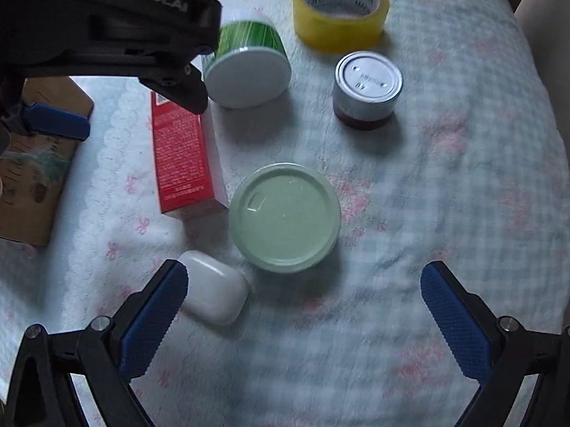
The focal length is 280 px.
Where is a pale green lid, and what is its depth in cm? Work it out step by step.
Location: (285, 209)
Edges: (230, 218), (340, 218)
Span in the image = 340 - 230 = 110 px
Real span ≈ 6.6 cm
Depth = focal length * real span / span in the image = 280 * 6.6 / 110 = 16.8 cm
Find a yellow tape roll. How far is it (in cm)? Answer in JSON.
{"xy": [341, 10], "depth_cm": 25.5}
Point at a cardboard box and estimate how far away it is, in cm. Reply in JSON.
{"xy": [191, 188], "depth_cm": 16.8}
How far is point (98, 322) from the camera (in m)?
0.07
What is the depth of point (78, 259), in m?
0.18
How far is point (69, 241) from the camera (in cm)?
18.8
